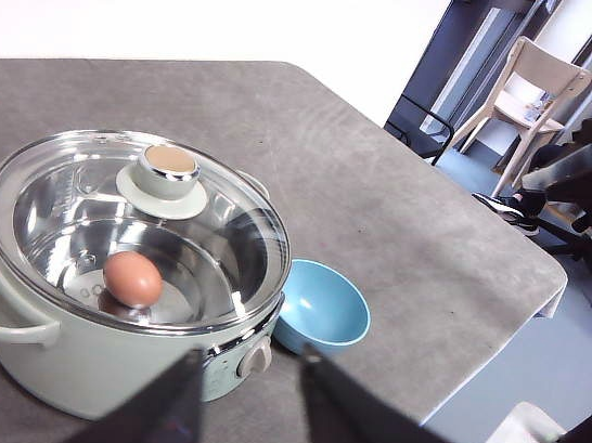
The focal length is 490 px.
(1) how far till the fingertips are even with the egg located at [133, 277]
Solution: Looks like 27.5 centimeters.
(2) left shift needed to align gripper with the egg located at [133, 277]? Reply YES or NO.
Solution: YES
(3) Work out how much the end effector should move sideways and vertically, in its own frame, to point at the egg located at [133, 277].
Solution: You'd move 10.2 centimeters to the left and 9.0 centimeters down.
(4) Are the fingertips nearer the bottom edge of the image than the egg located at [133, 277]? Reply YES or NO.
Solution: YES.
